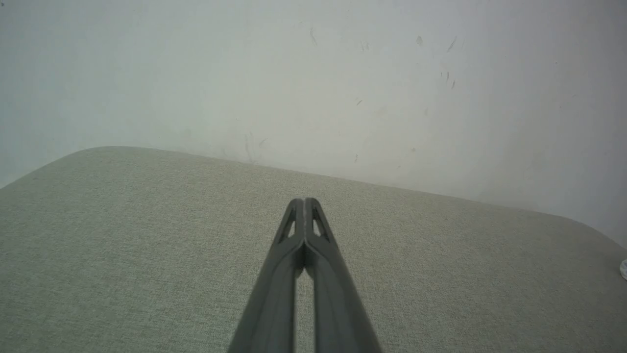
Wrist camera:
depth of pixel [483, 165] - 22.7 in
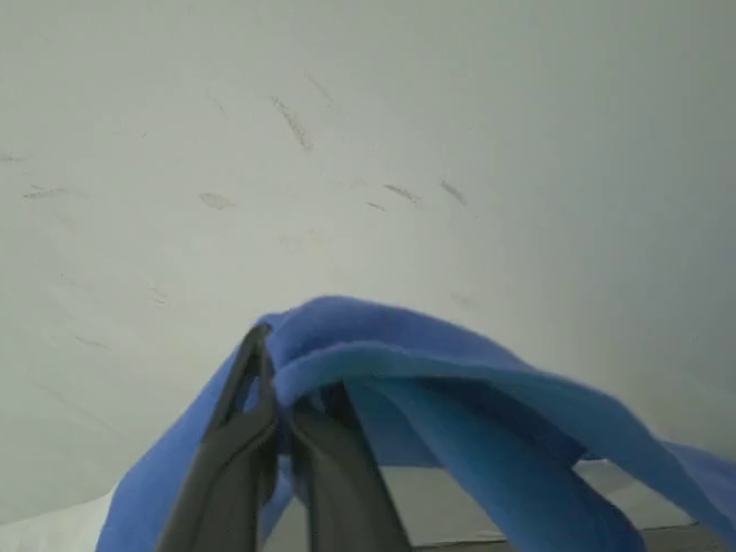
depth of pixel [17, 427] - 19.7 in
